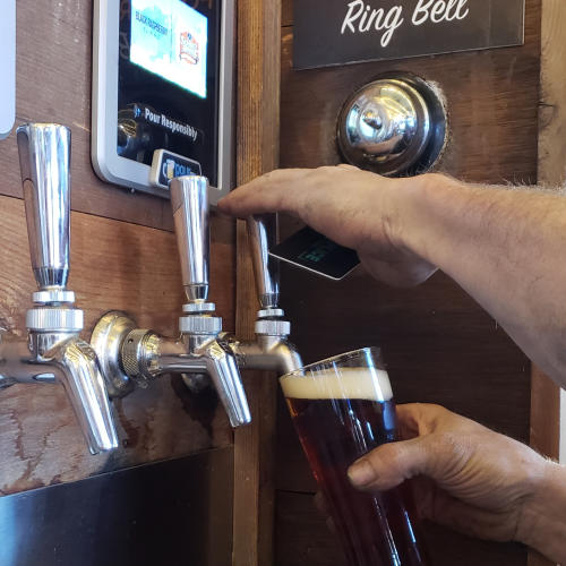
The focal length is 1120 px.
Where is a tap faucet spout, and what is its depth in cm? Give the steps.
Pixel: (86, 393)
Opposite edges: (68, 340), (105, 449)
Size in pixels = √((105 - 68)² + (449 - 340)²) = 115 px
True size ≈ 6.2 cm
Distance from the camera = focal length · true size / size in pixels = 1120 · 6.2 / 115 = 60.4 cm
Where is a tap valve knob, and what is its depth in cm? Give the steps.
Pixel: (46, 199)
Opposite edges: (42, 123), (52, 290)
Size in pixels = √((52 - 42)² + (290 - 123)²) = 167 px
True size ≈ 9.0 cm
Distance from the camera = focal length · true size / size in pixels = 1120 · 9.0 / 167 = 60.4 cm
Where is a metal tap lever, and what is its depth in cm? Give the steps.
Pixel: (52, 284)
Opposite edges: (32, 123), (93, 452)
Size in pixels = √((93 - 32)² + (452 - 123)²) = 335 px
True size ≈ 18.0 cm
Distance from the camera = focal length · true size / size in pixels = 1120 · 18.0 / 335 = 60.2 cm
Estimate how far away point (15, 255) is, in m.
0.670
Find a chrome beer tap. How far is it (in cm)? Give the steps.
Pixel: (195, 320)
Opposite edges: (170, 372), (193, 176)
Size in pixels = √((193 - 170)² + (372 - 176)²) = 197 px
True size ≈ 12.8 cm
Distance from the camera = focal length · true size / size in pixels = 1120 · 12.8 / 197 = 72.8 cm
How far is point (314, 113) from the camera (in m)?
0.900
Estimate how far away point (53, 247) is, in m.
0.605
